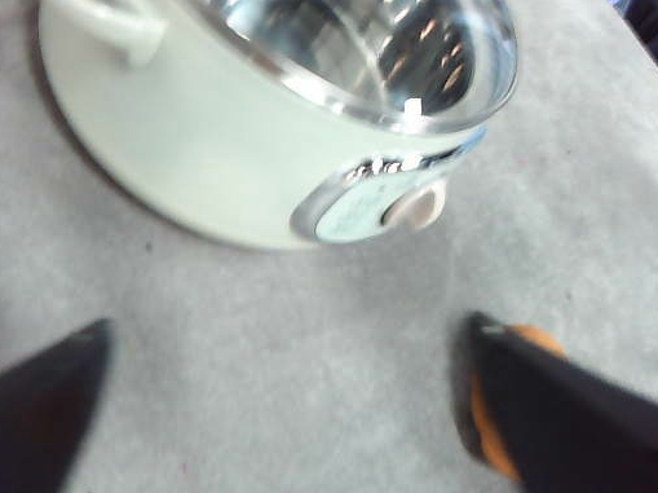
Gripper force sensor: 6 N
- Which direction along the image's vertical axis must the gripper shift to point at the pot near (215, 137)?
= up
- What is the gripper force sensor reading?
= 6 N
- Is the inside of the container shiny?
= Yes, its inside is shiny metal.
- What is the distance between the camera and the pot near (215, 137), in centimetres? Number only.
= 25
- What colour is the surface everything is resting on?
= The surface is grey.
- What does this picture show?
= A pale electric cooking pot with a shiny metal inside sits on a grey surface, with dark gripper fingers at the lower edges and something orange by the right one.
